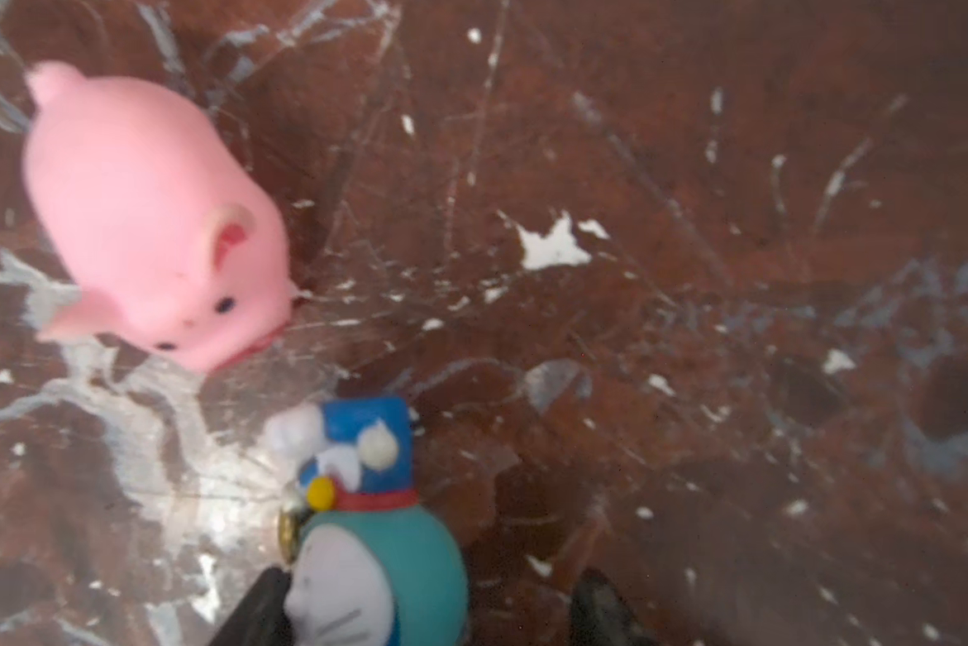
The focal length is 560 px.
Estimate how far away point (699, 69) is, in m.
0.096
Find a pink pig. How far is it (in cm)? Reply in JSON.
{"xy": [167, 232], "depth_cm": 8.1}
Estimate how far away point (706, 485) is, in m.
0.099
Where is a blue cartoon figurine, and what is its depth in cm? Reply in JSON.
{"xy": [376, 604], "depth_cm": 8.2}
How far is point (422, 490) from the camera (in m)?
0.104
